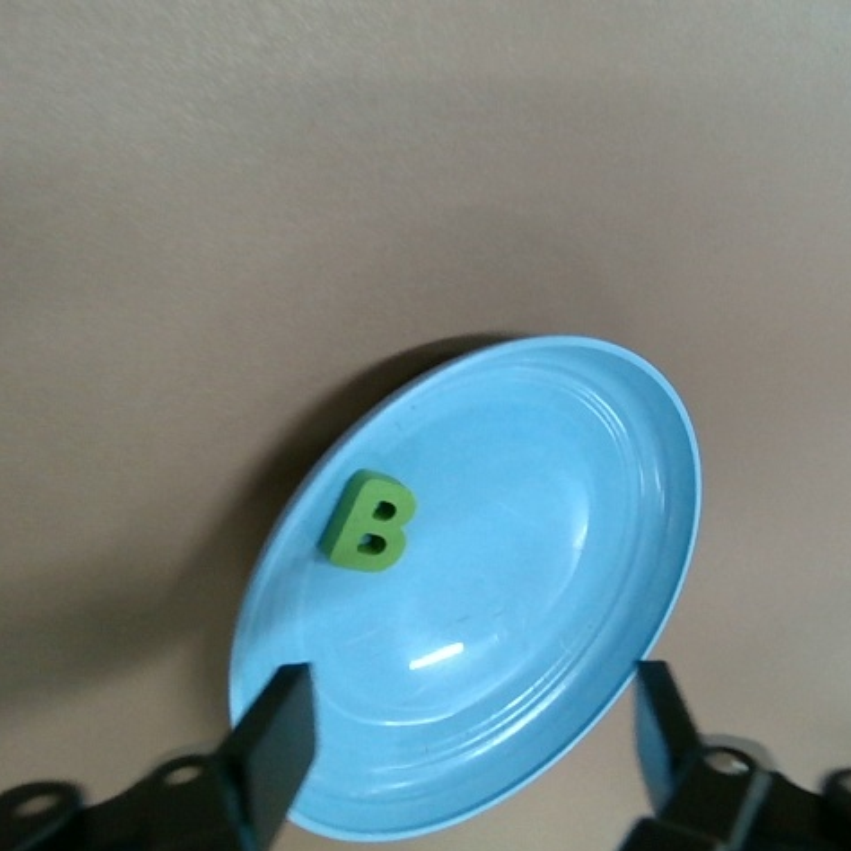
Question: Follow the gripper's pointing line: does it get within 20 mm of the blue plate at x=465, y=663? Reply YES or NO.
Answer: NO.

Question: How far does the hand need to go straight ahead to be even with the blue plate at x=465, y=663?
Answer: Approx. 10.9 cm.

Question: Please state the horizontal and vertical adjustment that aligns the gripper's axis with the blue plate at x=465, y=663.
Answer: Left: 0.9 cm, then down: 4.5 cm.

